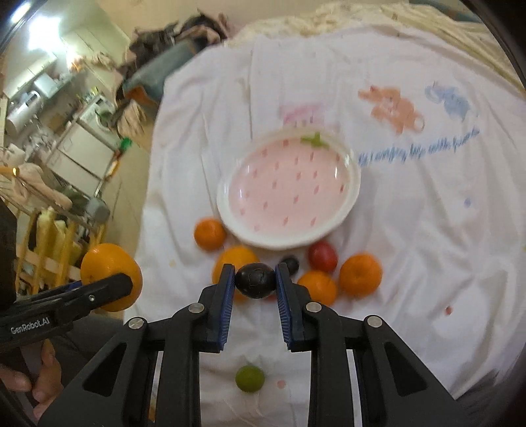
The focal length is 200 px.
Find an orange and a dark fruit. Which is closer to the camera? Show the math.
Orange: pixel (360, 273), depth ~ 16.5 cm
Dark fruit: pixel (254, 279), depth ~ 11.5 cm
Comparison: 11.5 < 16.5
Closer: dark fruit
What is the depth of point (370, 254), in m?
0.188
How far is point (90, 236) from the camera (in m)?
1.167
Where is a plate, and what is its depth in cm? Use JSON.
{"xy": [295, 186], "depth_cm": 27.5}
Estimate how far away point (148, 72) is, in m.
0.384
